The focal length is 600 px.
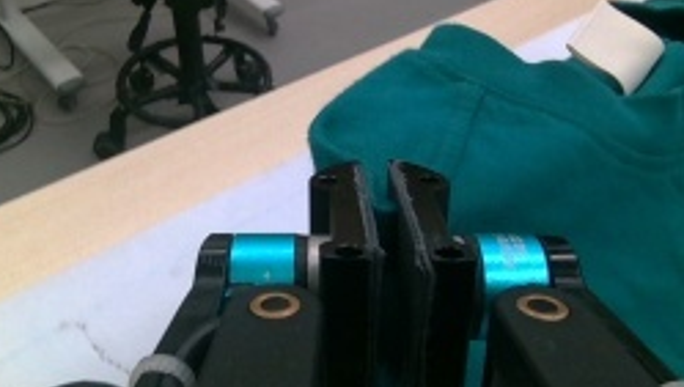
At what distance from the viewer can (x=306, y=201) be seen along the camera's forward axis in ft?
1.04

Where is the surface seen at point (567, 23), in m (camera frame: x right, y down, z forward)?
(0.189, -0.143, 0.511)

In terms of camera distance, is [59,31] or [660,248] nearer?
[660,248]

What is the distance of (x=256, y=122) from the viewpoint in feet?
1.29

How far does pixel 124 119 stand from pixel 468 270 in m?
1.24

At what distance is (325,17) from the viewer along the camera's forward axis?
1797mm

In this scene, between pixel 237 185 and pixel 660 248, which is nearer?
pixel 660 248

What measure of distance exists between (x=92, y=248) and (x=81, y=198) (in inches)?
1.62

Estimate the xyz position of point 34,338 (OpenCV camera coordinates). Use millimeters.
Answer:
(-132, 62, 249)

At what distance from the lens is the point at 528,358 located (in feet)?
0.21

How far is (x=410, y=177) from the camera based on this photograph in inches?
4.16

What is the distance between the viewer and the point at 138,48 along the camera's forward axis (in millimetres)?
1293

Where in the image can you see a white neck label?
(619,45)

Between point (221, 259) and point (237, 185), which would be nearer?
point (221, 259)

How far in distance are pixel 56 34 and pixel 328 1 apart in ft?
2.62

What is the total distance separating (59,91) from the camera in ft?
4.37

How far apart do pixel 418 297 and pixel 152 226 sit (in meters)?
0.26

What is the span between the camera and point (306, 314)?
0.07 m
